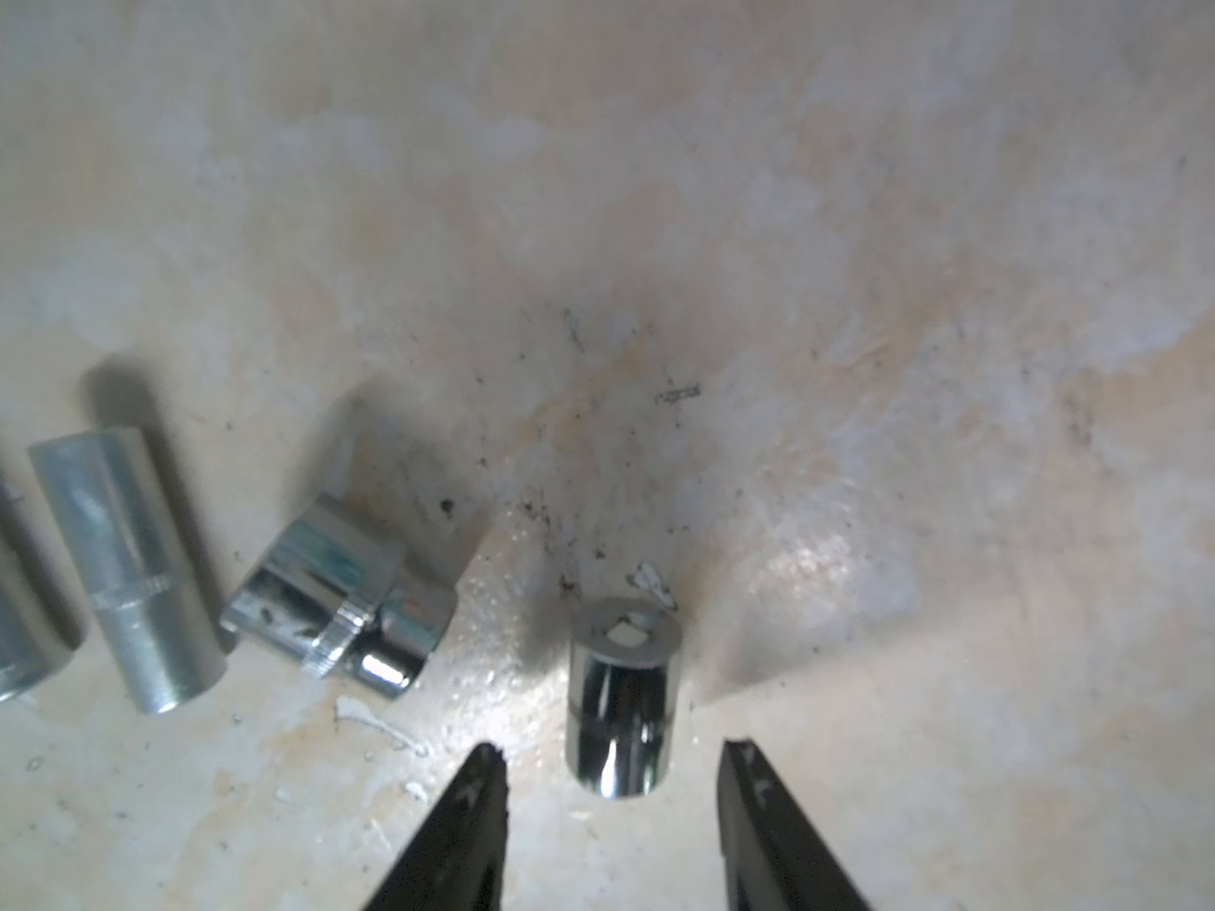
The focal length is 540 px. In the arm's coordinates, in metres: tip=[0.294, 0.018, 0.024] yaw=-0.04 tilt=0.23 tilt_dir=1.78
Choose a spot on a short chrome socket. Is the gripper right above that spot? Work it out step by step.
Short chrome socket: at (624, 694)
Spot straight below the gripper: (597, 774)
Error right in the image ≈ 0.004 m
Error up in the image ≈ 0.017 m
Image right, in the arm's axes = (cos(yaw), sin(yaw)) = (cos(-0.04), sin(-0.04)) = (0.999, -0.040)
Image up, in the arm's axes = (-sin(yaw), cos(yaw)) = (0.040, 0.999)
Move = error right * image right + error up * image up = 0.004 * (0.999, -0.040) + 0.017 * (0.040, 0.999) = (0.005, 0.017) m
New position = tip + move = (0.294, 0.018) + (0.005, 0.017) = (0.299, 0.035) m
Distance to move = sqrt(0.005^2 + 0.017^2) = 0.018 m
Lined up (within 0.02 m)? 0.018 < 0.02, so yes
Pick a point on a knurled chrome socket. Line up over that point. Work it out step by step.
Knurled chrome socket: at (346, 605)
Spot straight below the gripper: (597, 774)
Error right in the image ≈ -0.039 m
Error up in the image ≈ 0.031 m
Image right, in the arm's axes = (cos(yaw), sin(yaw)) = (cos(-0.04), sin(-0.04)) = (0.999, -0.040)
Image up, in the arm's axes = (-sin(yaw), cos(yaw)) = (0.040, 0.999)
Move = error right * image right + error up * image up = -0.039 * (0.999, -0.040) + 0.031 * (0.040, 0.999) = (-0.038, 0.033) m
New position = tip + move = (0.294, 0.018) + (-0.038, 0.033) = (0.256, 0.051) m
Distance to move = sqrt((-0.038)^2 + 0.033^2) = 0.050 m
Lined up to begin with (within 0.02 m)? 0.050 >= 0.02, so no
